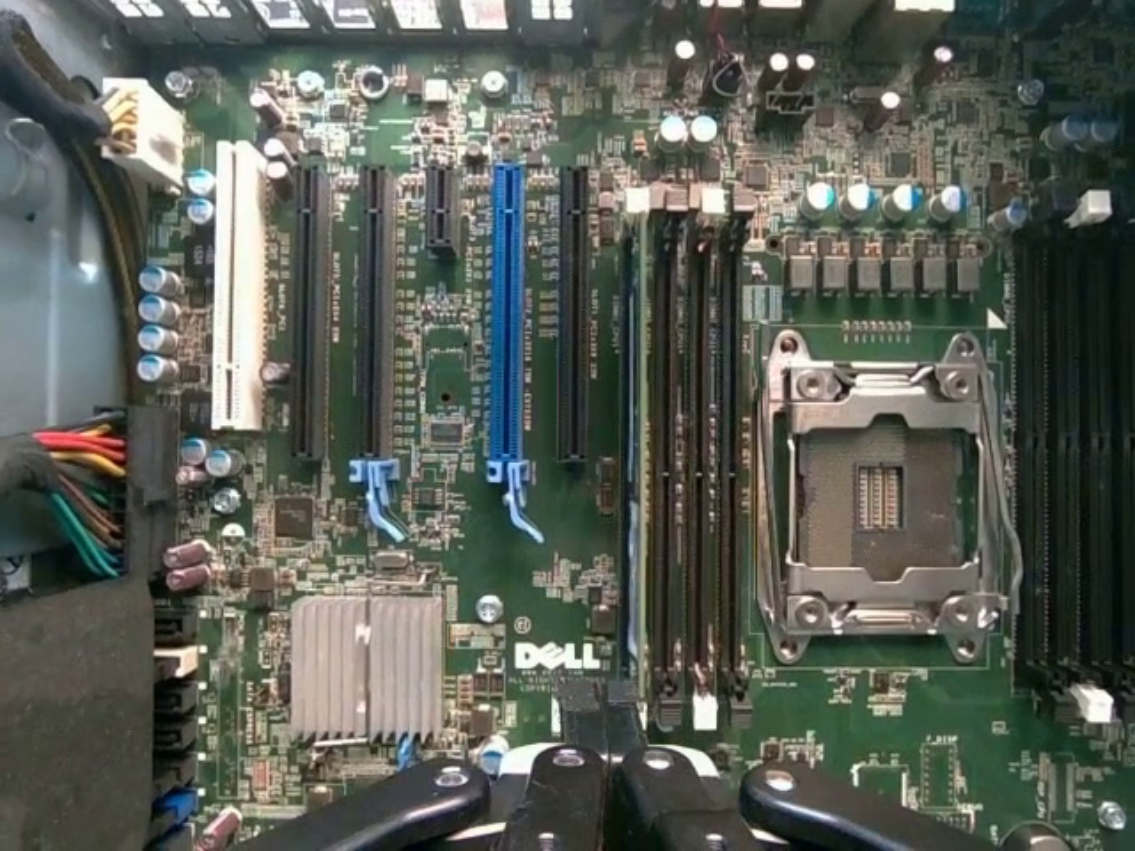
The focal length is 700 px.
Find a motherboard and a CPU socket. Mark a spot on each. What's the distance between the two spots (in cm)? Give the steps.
Motherboard: at (676, 359), depth ≈ 21.6 cm
CPU socket: at (876, 452), depth ≈ 21.7 cm
Difference across the image ≈ 6.9 cm
Depth difference = 21.7 − 21.6 = 0.1 cm
Straight-line distance = √(difference across the image² + depth difference²) = √(6.9² + 0.1²) = 6.9 cm
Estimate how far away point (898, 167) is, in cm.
22.2
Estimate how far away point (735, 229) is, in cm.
20.9
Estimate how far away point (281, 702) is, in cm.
21.8
